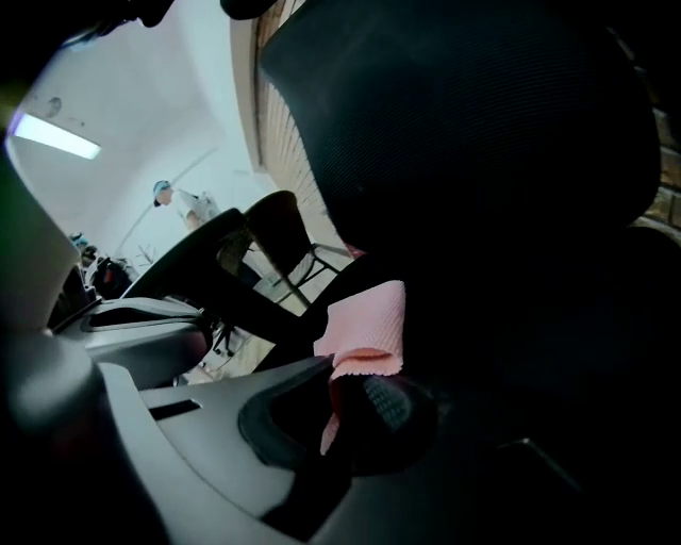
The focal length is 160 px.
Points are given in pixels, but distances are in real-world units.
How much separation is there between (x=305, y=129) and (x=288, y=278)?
0.489 metres

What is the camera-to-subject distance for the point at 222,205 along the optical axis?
1.833m

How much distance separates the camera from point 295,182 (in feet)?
4.393

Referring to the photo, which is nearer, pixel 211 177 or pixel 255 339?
pixel 255 339

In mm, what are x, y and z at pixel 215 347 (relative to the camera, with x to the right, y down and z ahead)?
(-1367, 813, 1356)

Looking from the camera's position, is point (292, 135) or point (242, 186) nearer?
point (292, 135)

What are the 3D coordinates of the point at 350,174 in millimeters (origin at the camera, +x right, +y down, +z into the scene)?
(9, -137, 207)

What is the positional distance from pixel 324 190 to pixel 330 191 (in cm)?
1.6

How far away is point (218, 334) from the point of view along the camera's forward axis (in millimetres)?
1412

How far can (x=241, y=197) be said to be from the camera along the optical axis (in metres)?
1.899

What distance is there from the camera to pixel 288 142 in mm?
885

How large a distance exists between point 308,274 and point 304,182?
87.6 centimetres

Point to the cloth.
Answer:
(366, 318)

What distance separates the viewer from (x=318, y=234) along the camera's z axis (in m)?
1.895

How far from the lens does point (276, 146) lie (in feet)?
3.539

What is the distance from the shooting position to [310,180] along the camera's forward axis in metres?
1.072

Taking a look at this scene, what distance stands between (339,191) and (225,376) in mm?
1535
